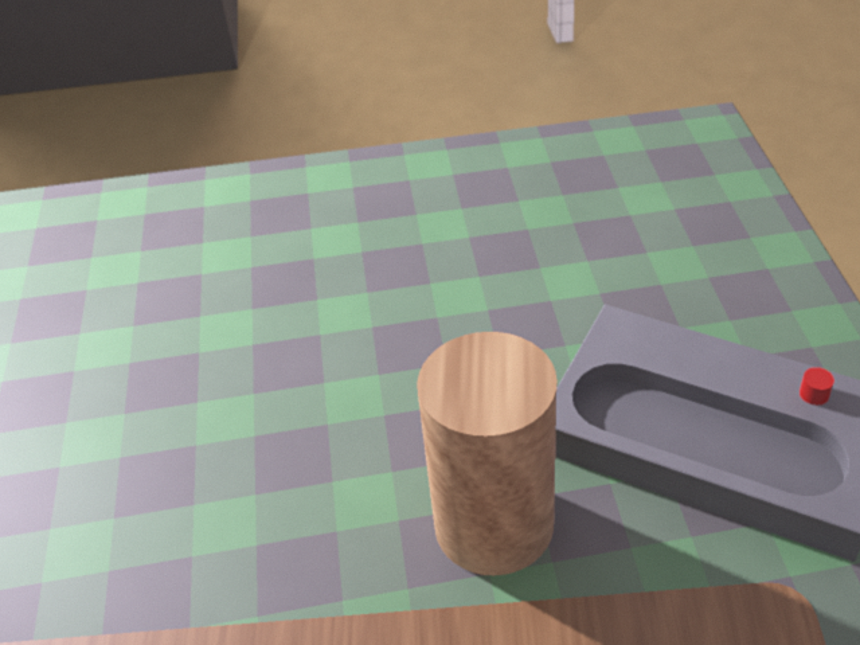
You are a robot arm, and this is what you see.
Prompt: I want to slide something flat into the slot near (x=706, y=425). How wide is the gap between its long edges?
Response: Approx. 3.7 cm.

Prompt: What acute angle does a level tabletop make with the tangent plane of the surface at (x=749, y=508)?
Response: Approx. 90 degrees.

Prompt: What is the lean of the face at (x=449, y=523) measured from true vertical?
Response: Approx. 0 degrees.

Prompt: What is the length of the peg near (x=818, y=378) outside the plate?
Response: Approx. 1.0 cm.

